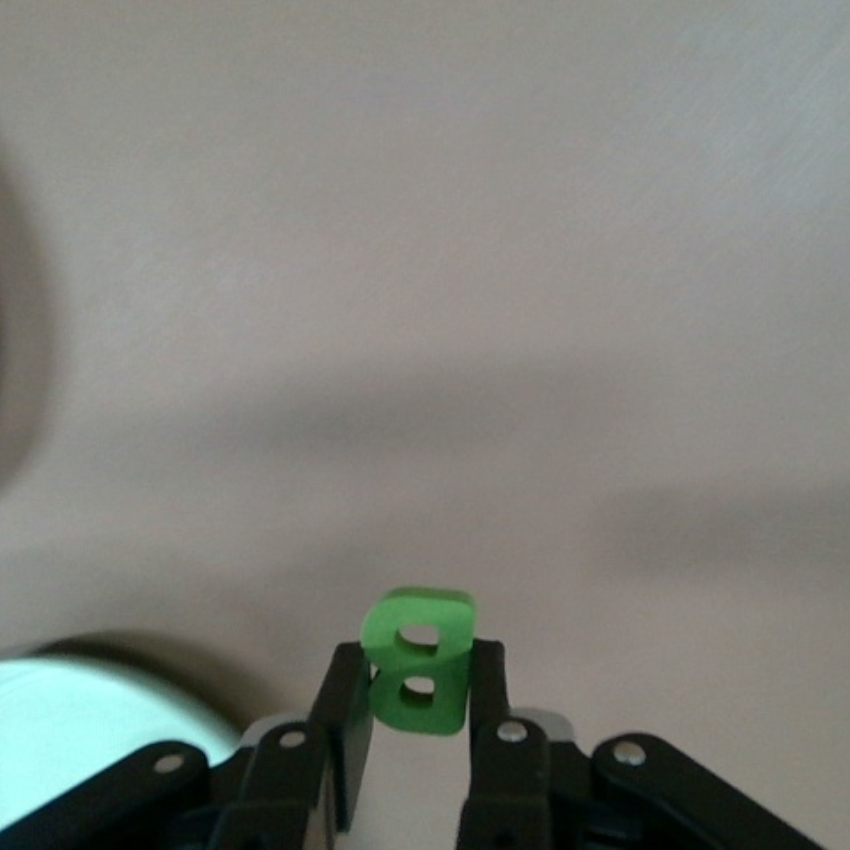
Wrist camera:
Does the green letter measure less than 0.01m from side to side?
nope
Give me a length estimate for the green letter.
0.03m
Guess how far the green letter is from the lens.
0.15m
